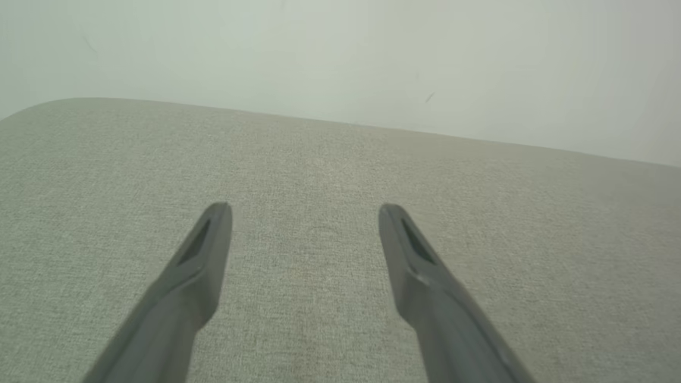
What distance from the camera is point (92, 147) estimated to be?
12.83 inches

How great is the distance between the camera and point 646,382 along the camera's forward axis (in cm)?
22.5

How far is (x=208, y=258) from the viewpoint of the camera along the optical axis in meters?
0.082

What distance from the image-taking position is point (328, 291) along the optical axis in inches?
9.07

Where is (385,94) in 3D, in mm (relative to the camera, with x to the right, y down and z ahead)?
(79, -172, 674)

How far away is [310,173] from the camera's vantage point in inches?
13.30

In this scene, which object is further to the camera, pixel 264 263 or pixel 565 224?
pixel 565 224

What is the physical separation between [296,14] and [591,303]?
0.543 m

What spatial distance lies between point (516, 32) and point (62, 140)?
67.6 centimetres

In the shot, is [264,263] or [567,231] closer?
[264,263]

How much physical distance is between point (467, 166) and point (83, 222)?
0.363m

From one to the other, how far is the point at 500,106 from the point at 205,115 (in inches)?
20.88

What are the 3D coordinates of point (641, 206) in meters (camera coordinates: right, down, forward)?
(0.300, 0.016, 0.397)

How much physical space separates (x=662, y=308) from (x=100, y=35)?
0.769m

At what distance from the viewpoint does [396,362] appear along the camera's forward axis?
0.667 feet

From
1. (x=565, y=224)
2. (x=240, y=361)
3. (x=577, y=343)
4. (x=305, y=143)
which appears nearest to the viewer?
(x=240, y=361)

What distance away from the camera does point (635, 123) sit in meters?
0.752

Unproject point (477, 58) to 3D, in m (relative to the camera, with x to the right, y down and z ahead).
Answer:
(0.230, -0.224, 0.660)

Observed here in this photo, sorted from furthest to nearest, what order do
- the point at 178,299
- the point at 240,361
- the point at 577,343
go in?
1. the point at 577,343
2. the point at 240,361
3. the point at 178,299

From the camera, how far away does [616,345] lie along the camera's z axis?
0.793ft

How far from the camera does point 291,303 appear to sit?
0.218 meters

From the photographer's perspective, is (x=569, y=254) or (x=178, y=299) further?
(x=569, y=254)

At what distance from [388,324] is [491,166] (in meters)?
0.263
